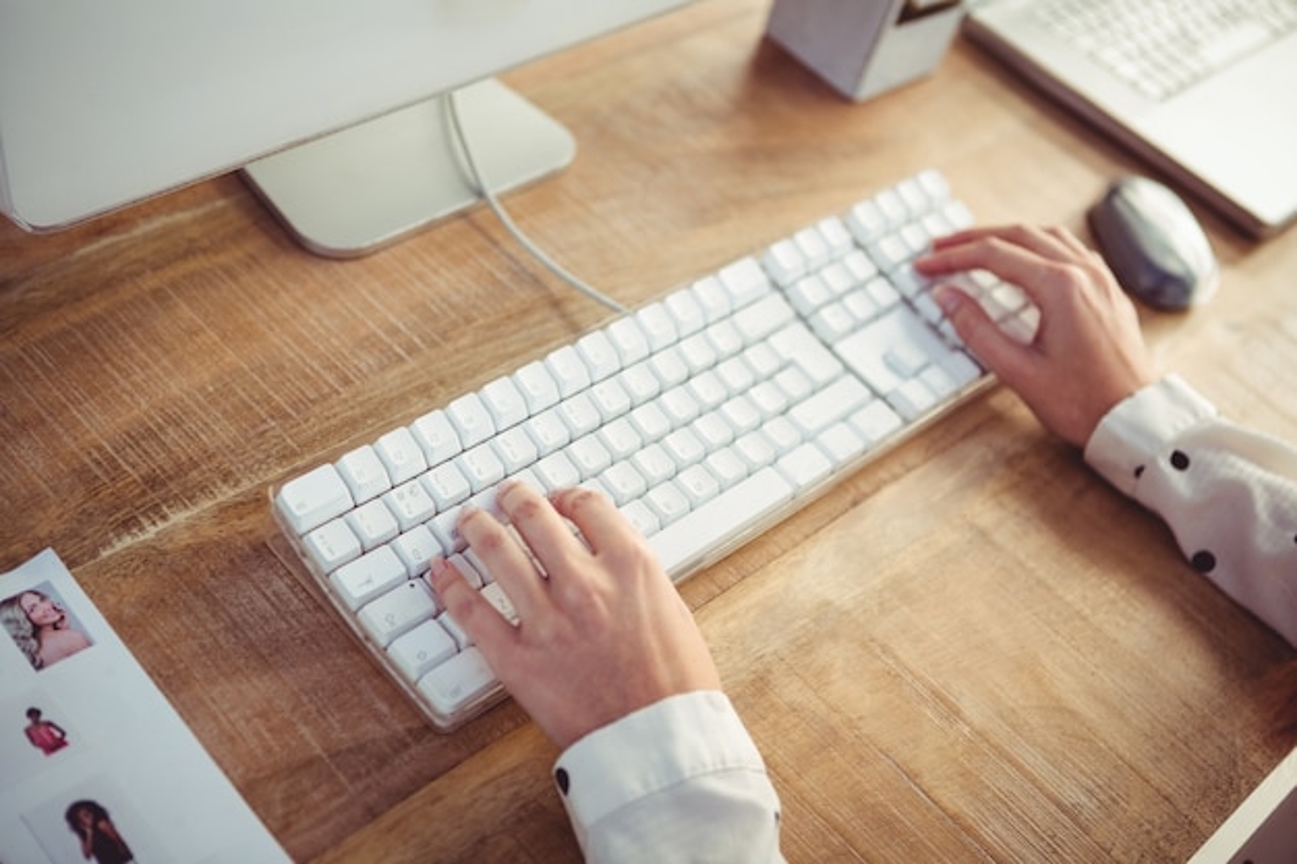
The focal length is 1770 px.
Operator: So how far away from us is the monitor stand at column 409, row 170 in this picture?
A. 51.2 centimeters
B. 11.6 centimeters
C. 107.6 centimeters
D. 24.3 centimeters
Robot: C
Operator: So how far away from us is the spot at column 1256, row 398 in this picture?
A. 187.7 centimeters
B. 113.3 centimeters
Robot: B
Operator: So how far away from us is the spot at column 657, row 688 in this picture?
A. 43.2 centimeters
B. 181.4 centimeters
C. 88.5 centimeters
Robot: C
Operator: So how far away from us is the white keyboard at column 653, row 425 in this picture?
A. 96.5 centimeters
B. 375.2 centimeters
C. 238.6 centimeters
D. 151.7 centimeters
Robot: A
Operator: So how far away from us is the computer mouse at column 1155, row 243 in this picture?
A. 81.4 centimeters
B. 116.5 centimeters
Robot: B
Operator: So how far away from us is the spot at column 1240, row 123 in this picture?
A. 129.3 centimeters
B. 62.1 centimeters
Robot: A
